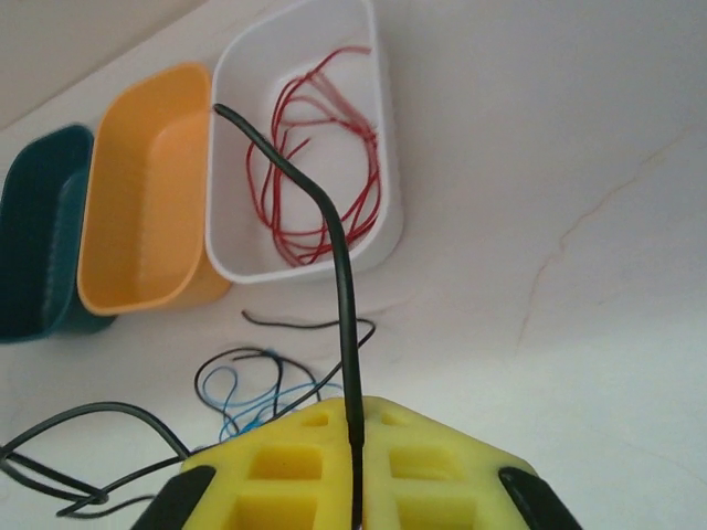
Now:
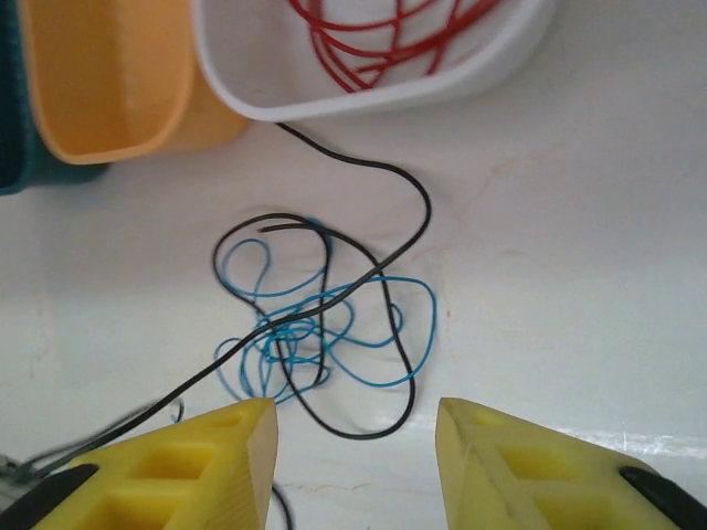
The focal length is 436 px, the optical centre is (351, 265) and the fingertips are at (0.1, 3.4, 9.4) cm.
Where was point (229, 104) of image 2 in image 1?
[221, 273]
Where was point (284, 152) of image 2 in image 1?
[251, 306]
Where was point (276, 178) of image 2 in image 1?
[245, 323]
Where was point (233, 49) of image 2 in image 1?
[226, 243]
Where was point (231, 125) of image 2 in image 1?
[217, 288]
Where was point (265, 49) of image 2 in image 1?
[245, 244]
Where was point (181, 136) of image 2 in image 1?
[185, 294]
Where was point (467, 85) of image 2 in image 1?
[357, 263]
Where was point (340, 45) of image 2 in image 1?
[291, 243]
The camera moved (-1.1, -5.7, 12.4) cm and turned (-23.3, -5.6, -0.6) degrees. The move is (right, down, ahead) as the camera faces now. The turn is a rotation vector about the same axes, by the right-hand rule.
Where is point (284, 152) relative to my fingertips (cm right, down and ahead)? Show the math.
In image 1: (251, 306)
Lens distortion: small
Without the rotation = (251, 306) rotated by (23.3, 5.6, 0.6) degrees = (293, 124)
Parallax in y = 124 - 152 = -28 px
Pixels from centre = 124 - 265 = -141 px
Depth = (focal length × move down - pixels from centre × move ahead) / parallax = (436 × (-5.7) - (-141) × 12.4) / (-28) = (-2485.2 - (-1748.4)) / (-28) = -736.8 / (-28) = 26.3 cm
Right of the camera = (x - centre x) × depth / focal length = (284 - 351) × 26.3 / 436 = -4.0 cm
Down from the camera = (y - centre y) × depth / focal length = (152 - 265) × 26.3 / 436 = -6.8 cm
Offset = (right, down, depth) - fingertips = (-4.0, -6.8, 26.3) - (0.1, 3.4, 9.4) = (-4.1, -10.2, 16.9) cm
Would the fingertips close on that exact spot? no
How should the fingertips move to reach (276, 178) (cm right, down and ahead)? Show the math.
In image 1: (245, 323)
Lens distortion: small
Without the rotation = (245, 323) rotated by (23.3, 5.6, 0.6) degrees = (288, 142)
Parallax in y = 142 - 178 = -36 px
Pixels from centre = 142 - 265 = -123 px
Depth = (focal length × move down - pixels from centre × move ahead) / parallax = (436 × (-5.7) - (-123) × 12.4) / (-36) = (-2485.2 - (-1525.2)) / (-36) = -960 / (-36) = 26.7 cm
Right of the camera = (x - centre x) × depth / focal length = (276 - 351) × 26.7 / 436 = -4.6 cm
Down from the camera = (y - centre y) × depth / focal length = (178 - 265) × 26.7 / 436 = -5.3 cm
Offset = (right, down, depth) - fingertips = (-4.6, -5.3, 26.7) - (0.1, 3.4, 9.4) = (-4.7, -8.7, 17.3) cm
Would the fingertips close on that exact spot? no
